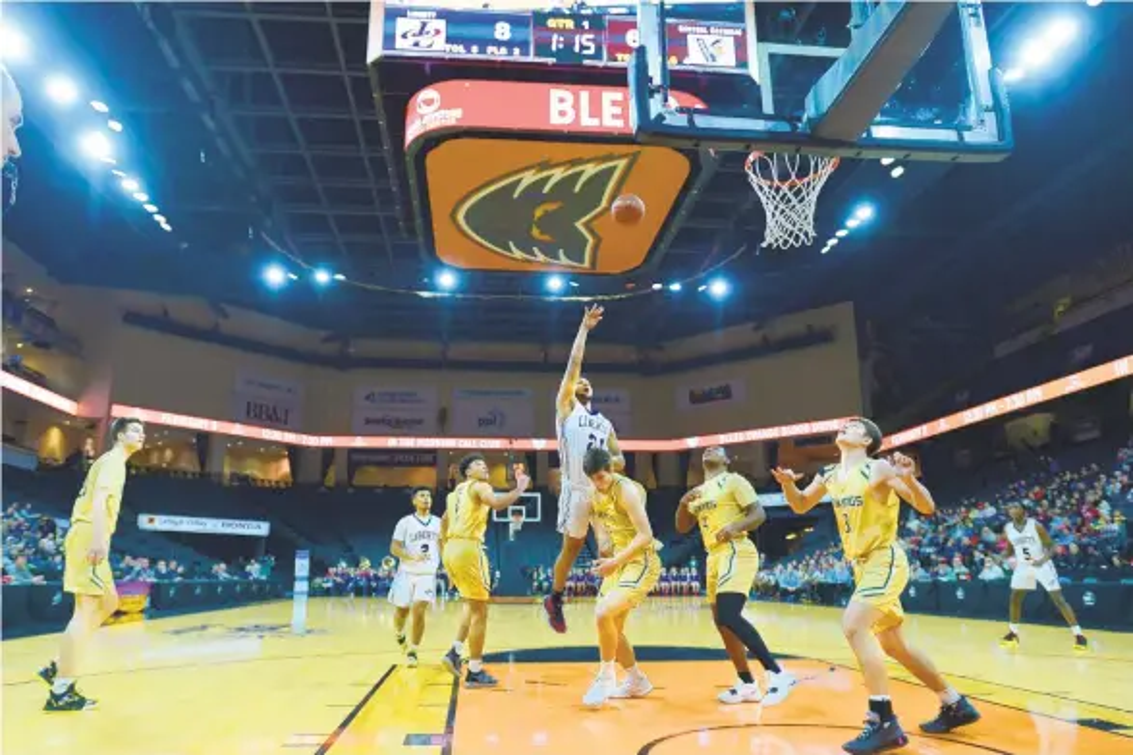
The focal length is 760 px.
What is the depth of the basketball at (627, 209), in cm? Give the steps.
Endpoints: (610, 209), (645, 209)
Physical size ~ 31.0 cm
Size in the image = 645 - 610 = 35 px
Distance from the camera = focal length * physical size / size in the image = 760 * 31.0 / 35 = 673.1 cm
